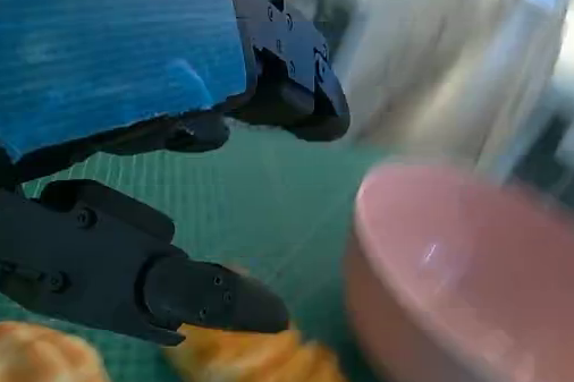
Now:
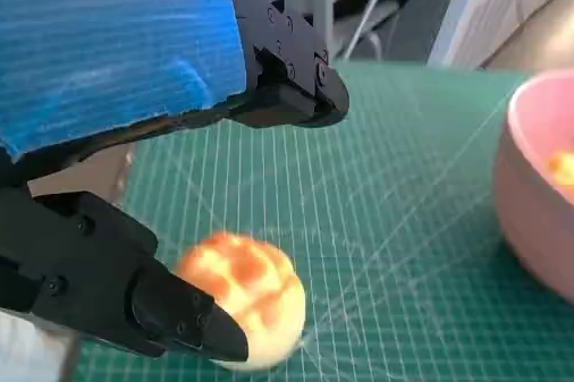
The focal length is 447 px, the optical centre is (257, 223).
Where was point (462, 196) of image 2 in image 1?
[309, 277]
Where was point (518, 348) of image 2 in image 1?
out of view
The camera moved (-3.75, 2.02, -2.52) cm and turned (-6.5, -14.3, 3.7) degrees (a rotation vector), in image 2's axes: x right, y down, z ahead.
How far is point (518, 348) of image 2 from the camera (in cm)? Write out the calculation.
Same point in image 1: out of view, so can't triangulate
Depth ≈ 27.4 cm
